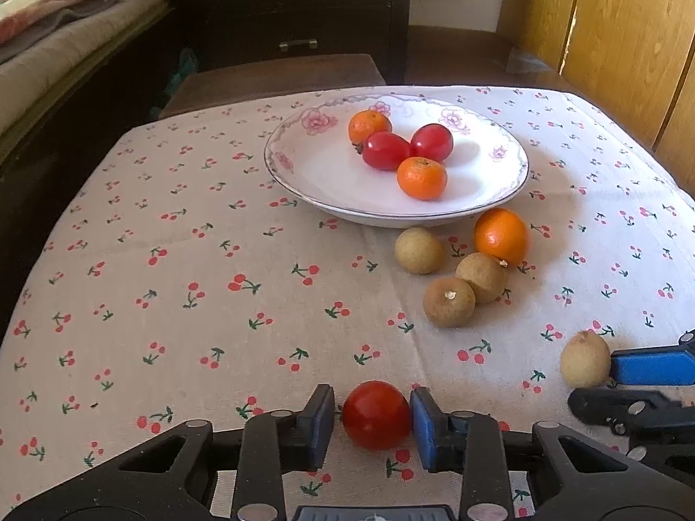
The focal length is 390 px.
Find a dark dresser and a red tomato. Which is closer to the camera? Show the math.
Dark dresser: pixel (293, 8), depth ≈ 70.0 cm
Red tomato: pixel (376, 415), depth ≈ 13.8 cm
Comparison: 13.8 < 70.0
Closer: red tomato
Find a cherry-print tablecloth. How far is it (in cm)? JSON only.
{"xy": [168, 279], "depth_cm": 21.0}
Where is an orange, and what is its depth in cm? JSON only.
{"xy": [500, 236], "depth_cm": 20.7}
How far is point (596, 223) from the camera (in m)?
0.257
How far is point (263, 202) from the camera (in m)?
0.259
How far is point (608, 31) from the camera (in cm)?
64.0
